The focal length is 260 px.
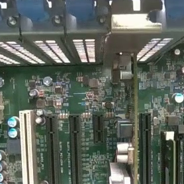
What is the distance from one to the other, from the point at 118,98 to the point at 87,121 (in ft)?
0.113

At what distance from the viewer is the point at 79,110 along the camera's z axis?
23.1cm

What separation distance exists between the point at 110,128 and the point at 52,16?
5.14 inches

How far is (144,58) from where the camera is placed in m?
0.205

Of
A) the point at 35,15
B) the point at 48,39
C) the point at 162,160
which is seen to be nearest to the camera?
the point at 35,15

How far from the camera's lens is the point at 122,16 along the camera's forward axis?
12.1 centimetres

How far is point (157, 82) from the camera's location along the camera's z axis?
231 mm

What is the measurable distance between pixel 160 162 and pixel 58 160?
0.301 feet

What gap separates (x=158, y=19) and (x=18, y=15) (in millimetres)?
63

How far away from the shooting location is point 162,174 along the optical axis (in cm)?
22.6

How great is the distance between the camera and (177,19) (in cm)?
12.2

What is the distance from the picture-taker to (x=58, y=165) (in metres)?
0.228

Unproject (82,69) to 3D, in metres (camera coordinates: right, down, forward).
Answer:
(-0.008, -0.019, 0.233)

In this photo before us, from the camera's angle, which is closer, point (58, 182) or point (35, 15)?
point (35, 15)

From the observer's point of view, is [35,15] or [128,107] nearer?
[35,15]

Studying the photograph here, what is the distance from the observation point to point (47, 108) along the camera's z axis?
0.761ft

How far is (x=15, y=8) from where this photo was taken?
0.123m

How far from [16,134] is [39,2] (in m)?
0.140

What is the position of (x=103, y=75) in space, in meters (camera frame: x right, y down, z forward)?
(0.010, -0.014, 0.232)

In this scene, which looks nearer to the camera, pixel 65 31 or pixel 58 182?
pixel 65 31

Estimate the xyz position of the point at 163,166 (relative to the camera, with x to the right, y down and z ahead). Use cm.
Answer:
(6.4, 6.6, 22.2)

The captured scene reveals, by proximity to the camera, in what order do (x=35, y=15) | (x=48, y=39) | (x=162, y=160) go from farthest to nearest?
(x=162, y=160)
(x=48, y=39)
(x=35, y=15)

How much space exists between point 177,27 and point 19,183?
0.614 feet
